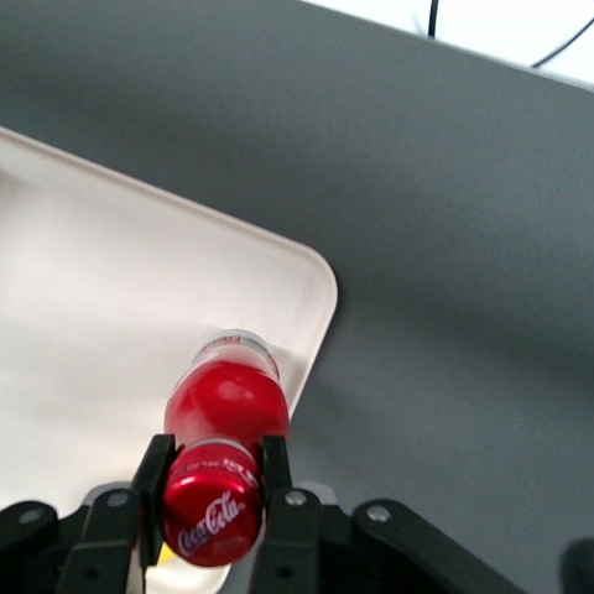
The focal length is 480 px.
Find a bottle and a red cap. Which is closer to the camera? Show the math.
Bottle: at (227, 402), depth: about 17.0 cm
Red cap: at (213, 510), depth: about 12.0 cm
Compare the depths: 12.0 < 17.0
Answer: red cap
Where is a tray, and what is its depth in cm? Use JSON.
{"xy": [67, 285], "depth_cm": 35.4}
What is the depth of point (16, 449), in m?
0.352
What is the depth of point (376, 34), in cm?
34.7
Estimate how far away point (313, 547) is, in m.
0.087
